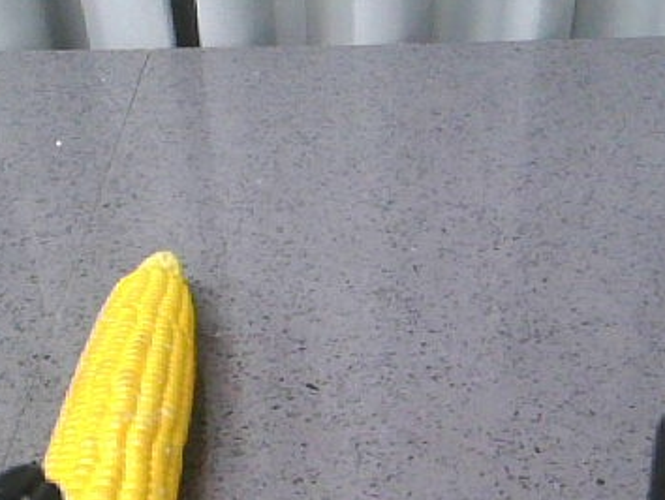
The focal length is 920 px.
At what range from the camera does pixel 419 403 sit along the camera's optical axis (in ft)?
1.30

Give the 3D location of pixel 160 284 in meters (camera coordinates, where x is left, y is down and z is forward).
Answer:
(0.074, 0.015, 0.400)

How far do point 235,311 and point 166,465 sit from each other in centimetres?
13.4

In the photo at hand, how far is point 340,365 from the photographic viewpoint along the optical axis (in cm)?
41.7

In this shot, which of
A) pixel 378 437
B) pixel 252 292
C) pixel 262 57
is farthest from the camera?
pixel 262 57

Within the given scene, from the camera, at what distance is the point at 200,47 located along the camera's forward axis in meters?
0.69

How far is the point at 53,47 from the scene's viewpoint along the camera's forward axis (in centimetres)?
73.0

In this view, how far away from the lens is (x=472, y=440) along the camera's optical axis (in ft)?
1.24

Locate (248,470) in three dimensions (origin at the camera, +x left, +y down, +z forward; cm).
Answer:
(3.3, 8.8, 36.8)

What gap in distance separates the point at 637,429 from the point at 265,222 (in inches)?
8.88

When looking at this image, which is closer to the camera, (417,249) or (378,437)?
(378,437)

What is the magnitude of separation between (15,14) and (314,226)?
0.34m

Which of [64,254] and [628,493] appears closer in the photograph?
[628,493]

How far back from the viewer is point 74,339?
0.43 meters

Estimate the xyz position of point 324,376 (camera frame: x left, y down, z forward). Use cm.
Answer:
(0.4, 5.7, 41.0)

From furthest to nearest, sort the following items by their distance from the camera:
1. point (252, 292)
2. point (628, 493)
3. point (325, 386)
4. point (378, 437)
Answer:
1. point (252, 292)
2. point (325, 386)
3. point (378, 437)
4. point (628, 493)

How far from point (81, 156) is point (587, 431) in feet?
1.14

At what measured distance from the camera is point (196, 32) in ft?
2.37

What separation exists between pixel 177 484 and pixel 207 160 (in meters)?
0.27

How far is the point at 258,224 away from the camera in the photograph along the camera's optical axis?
50.8 centimetres

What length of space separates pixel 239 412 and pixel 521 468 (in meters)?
0.12

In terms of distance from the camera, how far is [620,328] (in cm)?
43.3
